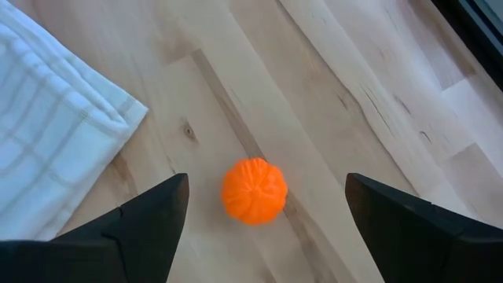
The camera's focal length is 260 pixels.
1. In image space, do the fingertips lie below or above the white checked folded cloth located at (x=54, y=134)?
Below
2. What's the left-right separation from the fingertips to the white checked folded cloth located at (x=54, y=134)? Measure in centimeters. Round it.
Left 16 centimeters
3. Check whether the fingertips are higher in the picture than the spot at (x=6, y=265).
Yes
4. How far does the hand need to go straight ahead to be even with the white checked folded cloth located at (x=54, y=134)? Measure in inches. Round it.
3 inches
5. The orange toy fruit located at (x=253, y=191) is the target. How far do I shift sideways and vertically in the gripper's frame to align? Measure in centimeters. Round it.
Left 1 centimeter, down 4 centimeters
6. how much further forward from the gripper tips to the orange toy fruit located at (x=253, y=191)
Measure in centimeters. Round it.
6 centimeters
